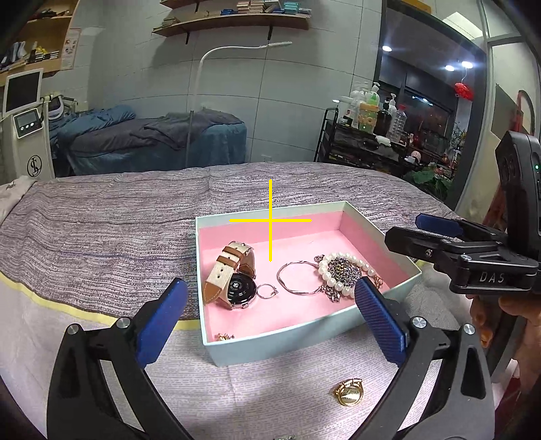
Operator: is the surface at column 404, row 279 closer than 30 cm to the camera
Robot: Yes.
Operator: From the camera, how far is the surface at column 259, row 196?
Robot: Around 36.4 cm.
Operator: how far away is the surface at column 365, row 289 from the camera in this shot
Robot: Around 9.8 cm.
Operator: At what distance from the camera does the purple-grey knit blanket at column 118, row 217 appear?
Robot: Around 27.6 cm.
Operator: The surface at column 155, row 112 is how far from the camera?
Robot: Around 145.9 cm.
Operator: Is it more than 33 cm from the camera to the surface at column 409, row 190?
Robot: Yes.
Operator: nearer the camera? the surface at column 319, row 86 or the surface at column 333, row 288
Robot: The surface at column 333, row 288.
